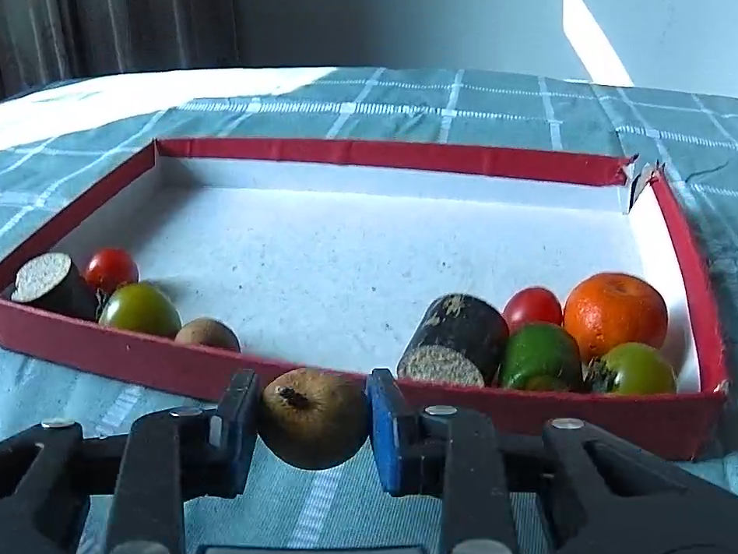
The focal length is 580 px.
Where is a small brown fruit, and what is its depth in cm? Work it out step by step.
Pixel: (208, 334)
Opposite edges: (181, 329), (236, 336)
Span in pixels = √((236 − 181)² + (336 − 329)²) = 55 px
True span ≈ 2.1 cm
Distance = focal length × true span / span in pixels = 580 × 2.1 / 55 = 22.1 cm
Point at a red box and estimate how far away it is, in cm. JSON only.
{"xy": [193, 372], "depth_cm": 20.5}
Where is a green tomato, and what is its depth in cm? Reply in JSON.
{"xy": [140, 311], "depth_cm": 22.1}
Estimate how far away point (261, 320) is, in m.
0.258
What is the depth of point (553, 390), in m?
0.173
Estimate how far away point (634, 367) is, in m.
0.170
